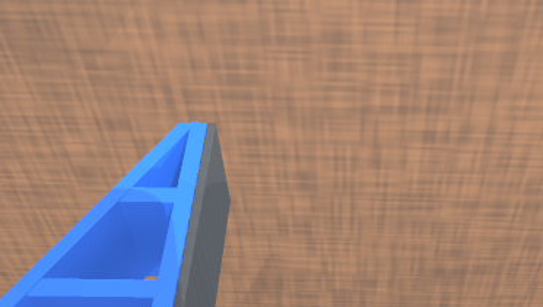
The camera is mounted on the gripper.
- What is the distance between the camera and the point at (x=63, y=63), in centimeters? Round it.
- About 30 centimeters from the camera.
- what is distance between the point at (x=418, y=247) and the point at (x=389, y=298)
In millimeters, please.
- Just about 54 millimeters.
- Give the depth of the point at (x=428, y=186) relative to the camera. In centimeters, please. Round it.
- About 34 centimeters from the camera.
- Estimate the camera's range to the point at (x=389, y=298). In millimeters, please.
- About 419 millimeters.
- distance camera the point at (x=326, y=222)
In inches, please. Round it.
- 14 inches or so.
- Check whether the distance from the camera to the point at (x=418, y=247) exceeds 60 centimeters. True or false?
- false
